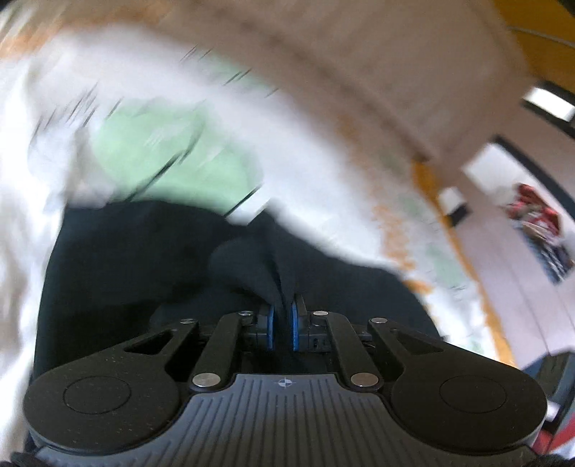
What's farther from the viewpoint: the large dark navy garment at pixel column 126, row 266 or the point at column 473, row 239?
the point at column 473, row 239
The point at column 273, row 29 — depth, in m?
0.794 meters
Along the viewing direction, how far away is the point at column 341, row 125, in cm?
87.1 centimeters
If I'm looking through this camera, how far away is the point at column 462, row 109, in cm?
99.5 centimeters
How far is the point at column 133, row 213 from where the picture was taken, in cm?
16.9 centimeters
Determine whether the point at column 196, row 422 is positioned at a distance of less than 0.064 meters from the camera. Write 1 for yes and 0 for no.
1
